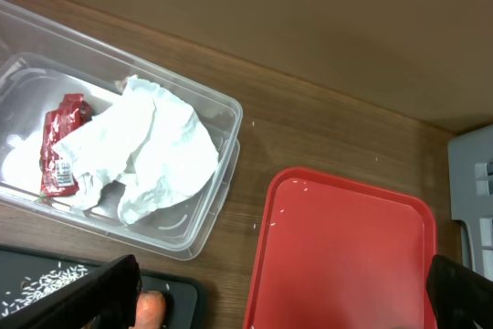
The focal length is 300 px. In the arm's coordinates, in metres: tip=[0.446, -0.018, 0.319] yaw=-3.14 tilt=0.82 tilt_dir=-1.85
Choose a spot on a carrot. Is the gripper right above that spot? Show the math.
Carrot: at (151, 310)
Going straight down, the gripper lands at: (212, 264)
Offset right in the image ≈ -0.064 m
Offset up in the image ≈ -0.049 m
Image right, in the arm's axes = (cos(yaw), sin(yaw)) = (cos(-3.14), sin(-3.14)) = (-1.000, -0.002)
Image up, in the arm's axes = (-sin(yaw), cos(yaw)) = (0.002, -1.000)
Move = offset right × image right + offset up × image up = -0.064 × (-1.000, -0.002) + (-0.049) × (0.002, -1.000) = (0.064, 0.049) m
Goal = tip + move = (0.446, -0.018) + (0.064, 0.049) = (0.510, 0.031) m
Length of the move = √(0.064² + 0.049²) = 0.081 m
Lined up (within 0.02 m)? 0.081 ≥ 0.02, so no
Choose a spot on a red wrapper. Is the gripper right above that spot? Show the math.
Red wrapper: at (69, 117)
Going straight down, the gripper lands at: (212, 264)
Offset right in the image ≈ -0.190 m
Offset up in the image ≈ 0.170 m
Image right, in the arm's axes = (cos(yaw), sin(yaw)) = (cos(-3.14), sin(-3.14)) = (-1.000, -0.002)
Image up, in the arm's axes = (-sin(yaw), cos(yaw)) = (0.002, -1.000)
Move = offset right × image right + offset up × image up = -0.190 × (-1.000, -0.002) + 0.170 × (0.002, -1.000) = (0.190, -0.170) m
Goal = tip + move = (0.446, -0.018) + (0.190, -0.170) = (0.636, -0.188) m
Length of the move = √(0.190² + (-0.170)²) = 0.255 m
Lined up (within 0.02 m)? 0.255 ≥ 0.02, so no
